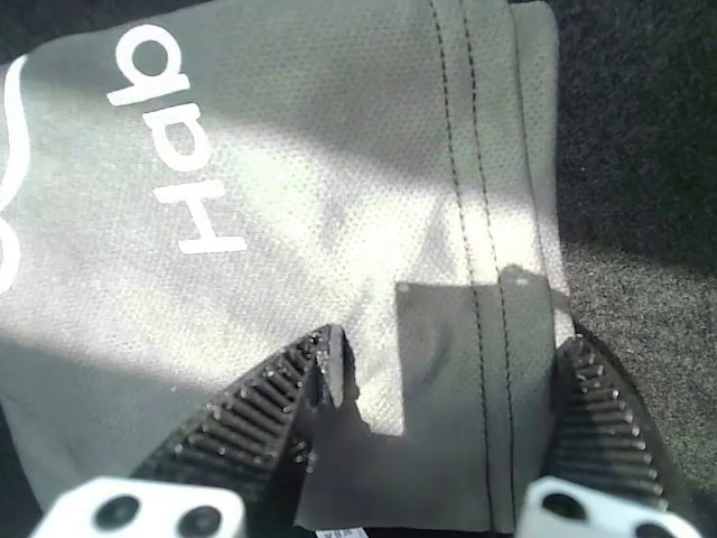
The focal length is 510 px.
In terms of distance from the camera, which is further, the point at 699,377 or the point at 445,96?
the point at 699,377

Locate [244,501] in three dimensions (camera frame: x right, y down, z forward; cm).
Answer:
(-1.6, 3.6, 7.7)

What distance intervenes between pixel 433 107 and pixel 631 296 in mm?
86

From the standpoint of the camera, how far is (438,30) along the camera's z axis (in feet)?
0.388

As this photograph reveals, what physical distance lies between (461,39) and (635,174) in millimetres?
64

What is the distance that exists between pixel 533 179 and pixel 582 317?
2.23 inches

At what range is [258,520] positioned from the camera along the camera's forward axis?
0.077 metres

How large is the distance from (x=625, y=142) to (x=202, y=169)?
0.114 metres

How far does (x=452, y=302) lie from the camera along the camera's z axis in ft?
0.417

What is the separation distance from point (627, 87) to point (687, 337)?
0.078 meters

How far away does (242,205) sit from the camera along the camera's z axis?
0.131 meters

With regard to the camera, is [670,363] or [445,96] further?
[670,363]

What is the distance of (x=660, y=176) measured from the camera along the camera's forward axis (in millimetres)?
141

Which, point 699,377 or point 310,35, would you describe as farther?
point 699,377

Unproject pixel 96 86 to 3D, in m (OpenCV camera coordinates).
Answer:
(-0.072, -0.049, 0.143)

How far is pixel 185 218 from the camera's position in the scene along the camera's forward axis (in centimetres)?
13.5

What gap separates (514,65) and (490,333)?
0.212 feet

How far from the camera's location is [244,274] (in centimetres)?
13.5

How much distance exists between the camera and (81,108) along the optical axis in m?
0.143

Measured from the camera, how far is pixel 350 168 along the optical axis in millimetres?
126

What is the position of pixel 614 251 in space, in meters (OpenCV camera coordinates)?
(0.076, -0.003, 0.149)
